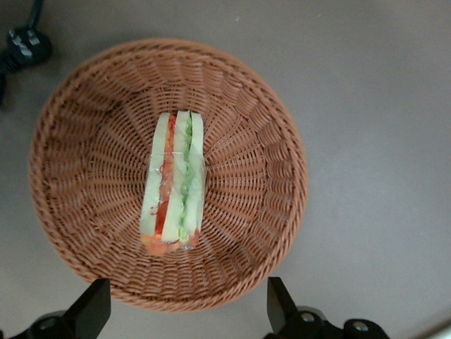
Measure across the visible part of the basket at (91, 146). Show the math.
True size ~ 27.9 cm
Edges: (73, 270), (263, 80)
Size in pixels = sqrt((263 - 73)**2 + (270 - 80)**2) = 269 px
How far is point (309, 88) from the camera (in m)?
0.32
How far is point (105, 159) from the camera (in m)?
0.32
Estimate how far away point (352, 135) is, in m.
0.33
